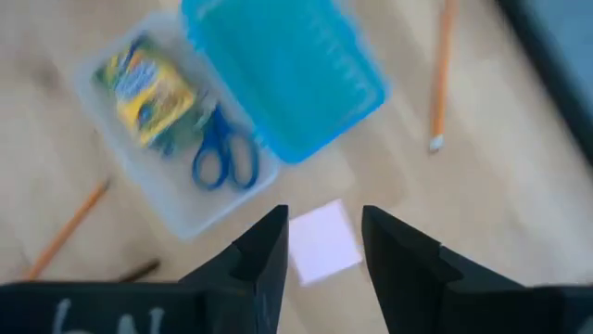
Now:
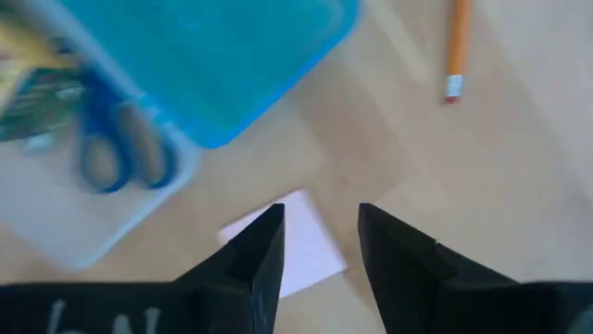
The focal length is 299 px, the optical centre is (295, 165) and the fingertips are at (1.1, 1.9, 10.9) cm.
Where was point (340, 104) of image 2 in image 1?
[368, 149]
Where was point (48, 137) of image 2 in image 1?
[176, 148]
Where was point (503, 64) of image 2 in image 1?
[466, 133]
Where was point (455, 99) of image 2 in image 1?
[438, 150]
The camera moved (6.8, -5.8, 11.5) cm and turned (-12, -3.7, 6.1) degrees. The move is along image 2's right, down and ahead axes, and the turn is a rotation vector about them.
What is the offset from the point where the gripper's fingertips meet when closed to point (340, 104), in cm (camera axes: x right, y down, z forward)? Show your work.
In image 1: (368, 149)
Lens distortion: small
Corrected for the turn = (368, 149) rotated by (12, 3.7, -6.1) degrees = (386, 74)
Shift in x = 386 - 340 = 46 px
Pixels from centre = 386 - 295 = 91 px
Depth = (focal length * move right - pixels from centre * move ahead) / shift = (299 * 6.8 - 91 * 11.5) / 46 = (2033.2 - 1046.5) / 46 = 986.7 / 46 = 21.4 cm
Right of the camera = (x - centre x) * depth / focal length = (340 - 295) * 21.4 / 299 = 3.2 cm
Down from the camera = (y - centre y) * depth / focal length = (104 - 165) * 21.4 / 299 = -4.4 cm
Offset = (right, down, depth) - fingertips = (3.2, -4.4, 21.4) - (1.1, 1.9, 10.9) = (2.1, -6.3, 10.5) cm
If I closed now, would that point be between the fingertips? no
